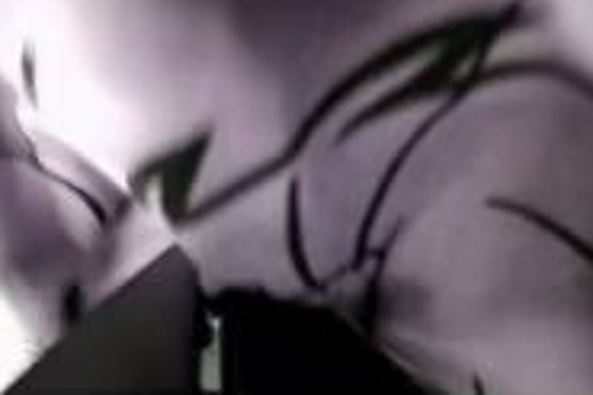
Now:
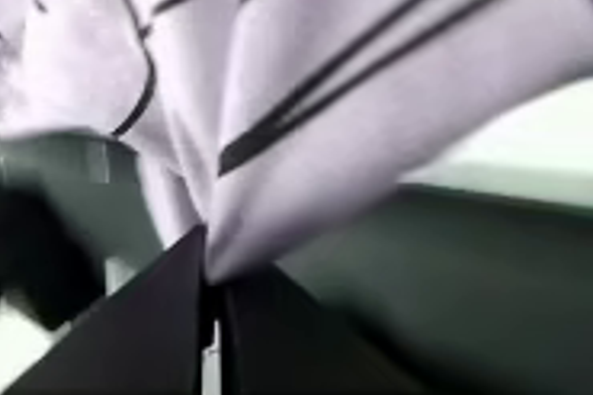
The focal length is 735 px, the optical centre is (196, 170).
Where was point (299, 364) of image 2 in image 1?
on the gripper
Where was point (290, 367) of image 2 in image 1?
on the gripper
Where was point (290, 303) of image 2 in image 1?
on the gripper
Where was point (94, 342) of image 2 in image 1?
on the gripper
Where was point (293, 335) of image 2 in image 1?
on the gripper
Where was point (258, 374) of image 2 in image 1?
on the gripper
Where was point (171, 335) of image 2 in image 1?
on the gripper
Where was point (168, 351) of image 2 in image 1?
on the gripper
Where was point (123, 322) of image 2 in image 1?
on the gripper
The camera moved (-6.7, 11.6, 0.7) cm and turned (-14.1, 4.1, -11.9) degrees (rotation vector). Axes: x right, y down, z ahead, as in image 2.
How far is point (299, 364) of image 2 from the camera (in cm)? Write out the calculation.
In image 1: it moves with the camera, so can't triangulate
Estimated depth ≈ 10.4 cm
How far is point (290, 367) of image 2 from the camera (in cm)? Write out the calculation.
In image 1: it moves with the camera, so can't triangulate
Estimated depth ≈ 10.3 cm
